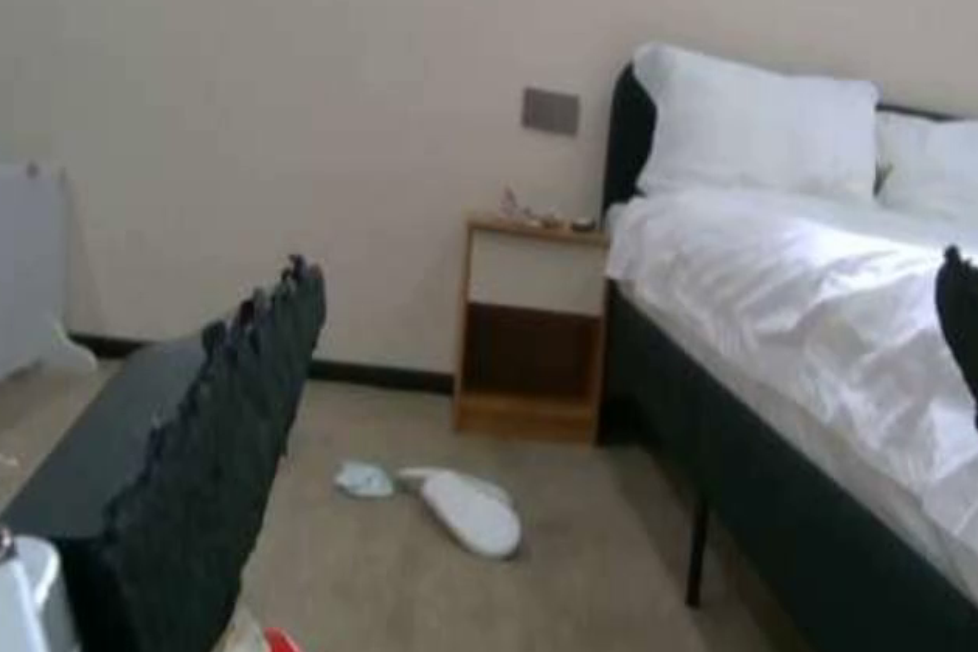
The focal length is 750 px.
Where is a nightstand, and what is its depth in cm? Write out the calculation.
Position in the image: (528, 374)
Endpoints: (460, 323), (603, 333)
Span in pixels = √((603 − 460)² + (333 − 323)²) = 143 px
Actual span ≈ 39.7 cm
Depth = focal length × actual span / span in pixels = 750 × 39.7 / 143 = 208.2 cm
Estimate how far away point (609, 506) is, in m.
1.76
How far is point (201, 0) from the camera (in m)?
2.07
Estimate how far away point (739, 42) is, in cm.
233.7
